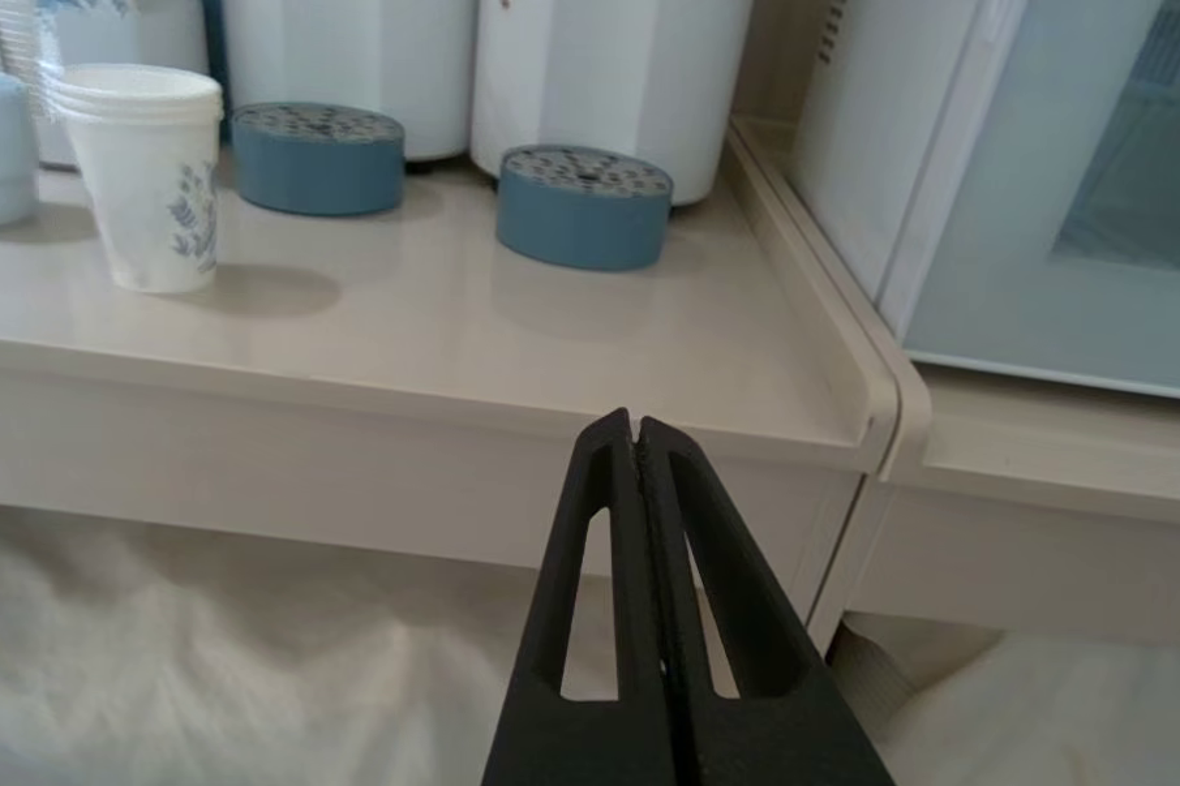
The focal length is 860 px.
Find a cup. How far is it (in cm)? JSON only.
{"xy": [146, 184], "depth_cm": 41.4}
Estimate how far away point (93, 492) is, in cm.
44.4
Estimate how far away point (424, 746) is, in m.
0.657
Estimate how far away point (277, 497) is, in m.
0.441
